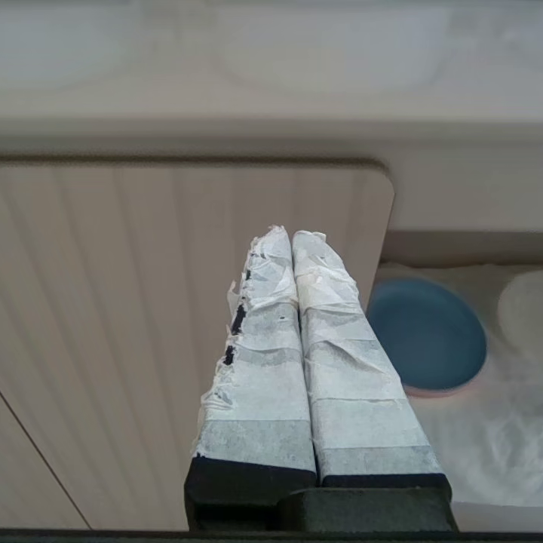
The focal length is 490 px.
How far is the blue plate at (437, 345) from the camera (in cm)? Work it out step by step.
Physical span ≈ 18.8 cm
Edge pixels: (400, 279), (460, 386)
Apparent span = √((460 - 400)² + (386 - 279)²) = 123 px
Depth = focal length · physical span / apparent span = 490 · 18.8 / 123 = 74.9 cm
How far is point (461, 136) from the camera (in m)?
0.330
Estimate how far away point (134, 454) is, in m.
0.675
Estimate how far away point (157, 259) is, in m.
0.409
